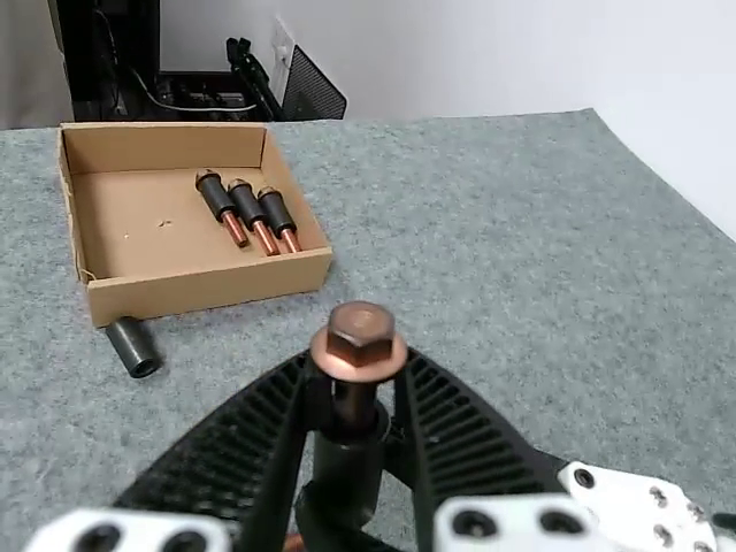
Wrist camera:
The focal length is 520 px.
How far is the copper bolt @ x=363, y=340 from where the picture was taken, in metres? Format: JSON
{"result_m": 0.112}
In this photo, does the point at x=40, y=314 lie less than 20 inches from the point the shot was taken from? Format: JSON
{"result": true}
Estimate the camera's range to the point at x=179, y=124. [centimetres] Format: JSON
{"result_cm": 40.5}
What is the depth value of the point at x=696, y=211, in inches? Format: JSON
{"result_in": 22.2}
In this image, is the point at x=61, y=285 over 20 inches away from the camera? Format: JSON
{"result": false}
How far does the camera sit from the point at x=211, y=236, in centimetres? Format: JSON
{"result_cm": 40.0}
